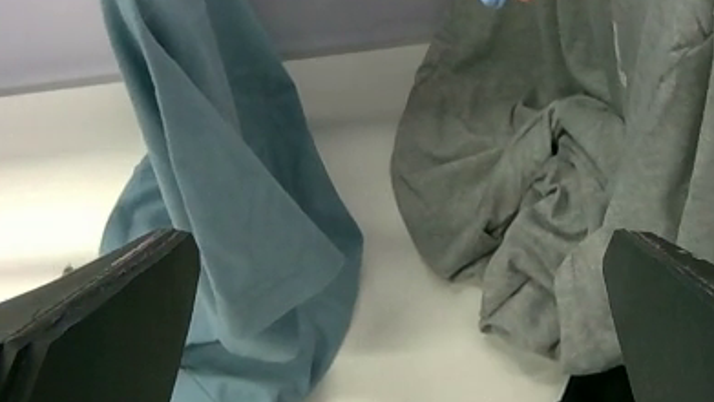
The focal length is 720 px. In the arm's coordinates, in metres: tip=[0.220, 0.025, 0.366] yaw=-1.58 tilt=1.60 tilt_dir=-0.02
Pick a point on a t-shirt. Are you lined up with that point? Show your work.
T-shirt: at (212, 185)
Going straight down, the gripper lands: below the picture
Gap right in the picture ≈ -0.110 m
Gap up in the picture ≈ 0.132 m
Picture right, in the arm's axes = (cos(yaw), sin(yaw)) = (cos(-1.58), sin(-1.58)) = (-0.009, -1.000)
Picture up, in the arm's axes = (-sin(yaw), cos(yaw)) = (1.000, -0.009)
Move = gap right * picture right + gap up * picture up = -0.110 * (-0.009, -1.000) + 0.132 * (1.000, -0.009) = (0.133, 0.109) m
Target = tip + move = (0.220, 0.025) + (0.133, 0.109) = (0.353, 0.134) m
Length of the move = sqrt(0.133^2 + 0.109^2) = 0.172 m
Lined up (within 0.02 m)? 0.172 >= 0.02, so no
